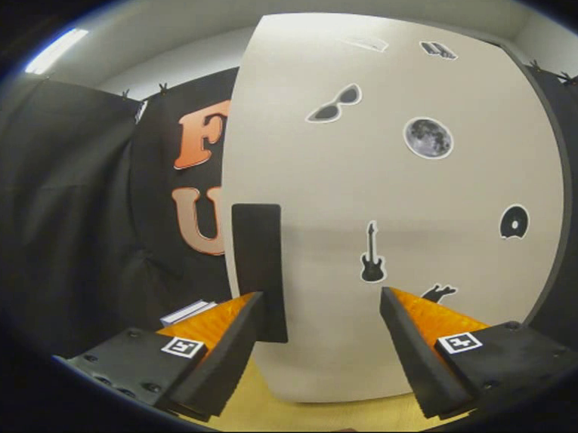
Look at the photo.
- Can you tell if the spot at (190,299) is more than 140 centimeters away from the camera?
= no
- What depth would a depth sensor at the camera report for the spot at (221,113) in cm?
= 88.7
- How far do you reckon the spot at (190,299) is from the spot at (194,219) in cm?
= 40.6
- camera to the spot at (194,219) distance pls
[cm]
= 93.7
